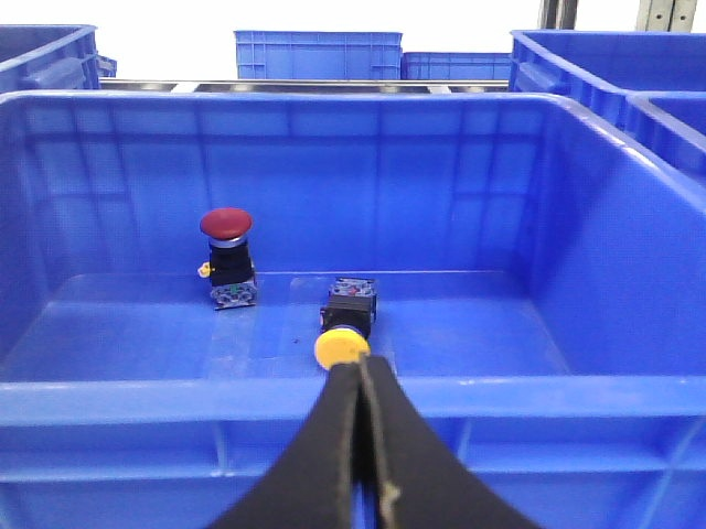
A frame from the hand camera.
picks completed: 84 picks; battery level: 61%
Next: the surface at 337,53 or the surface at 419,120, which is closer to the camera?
the surface at 419,120
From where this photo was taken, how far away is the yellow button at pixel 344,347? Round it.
about 0.36 m
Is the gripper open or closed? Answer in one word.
Closed
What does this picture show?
A dark gripper with its fingers together points into a blue plastic bin holding two small black parts, one with a red top and one with a yellow top, with more blue bins around it.
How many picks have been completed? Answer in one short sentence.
84 picks have been completed.
